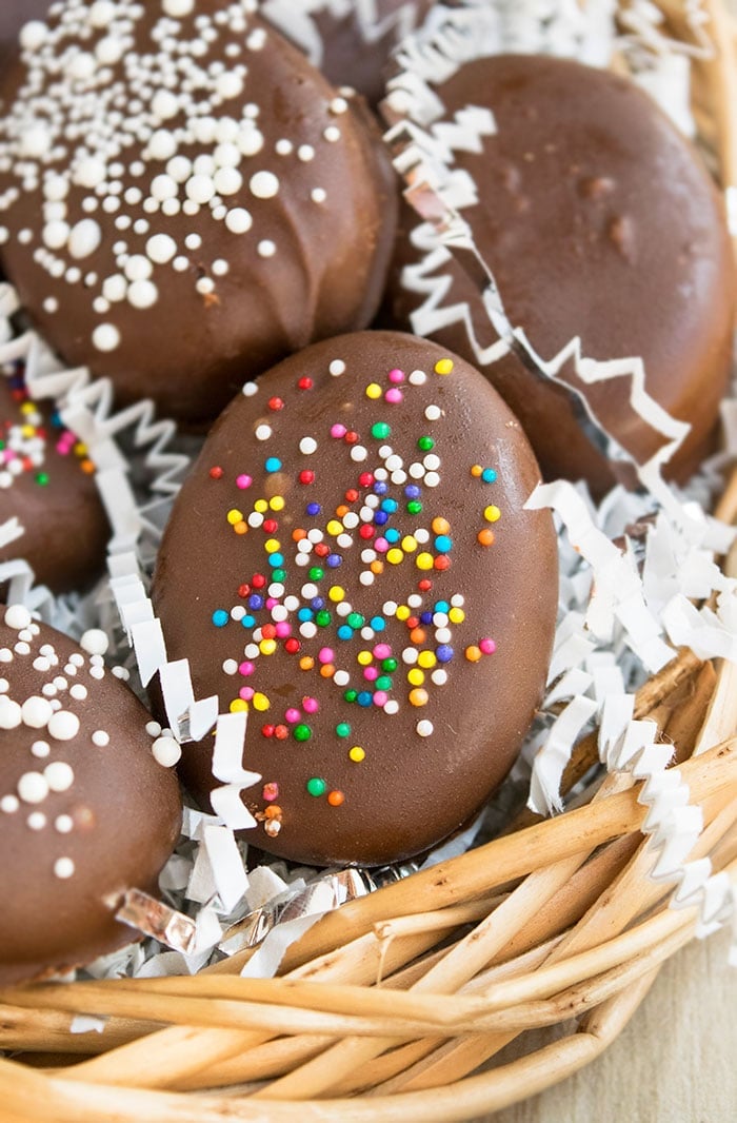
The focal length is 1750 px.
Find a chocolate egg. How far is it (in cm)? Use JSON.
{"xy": [363, 597], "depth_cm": 20.4}
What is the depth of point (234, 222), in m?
0.218
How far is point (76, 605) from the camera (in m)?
0.233
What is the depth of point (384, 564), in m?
0.205
